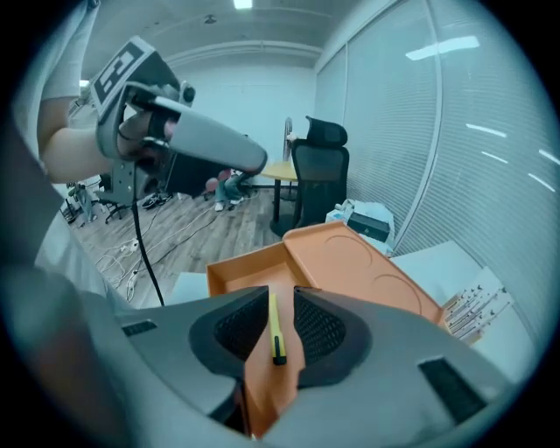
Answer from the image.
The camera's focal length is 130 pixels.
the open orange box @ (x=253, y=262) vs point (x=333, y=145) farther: point (x=333, y=145)
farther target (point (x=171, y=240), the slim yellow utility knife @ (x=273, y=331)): point (x=171, y=240)
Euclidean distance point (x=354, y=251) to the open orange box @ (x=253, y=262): 17.3 cm
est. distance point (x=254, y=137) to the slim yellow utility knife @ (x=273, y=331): 280.5 cm
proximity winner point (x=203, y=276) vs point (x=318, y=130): point (x=203, y=276)
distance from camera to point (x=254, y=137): 227.1 cm
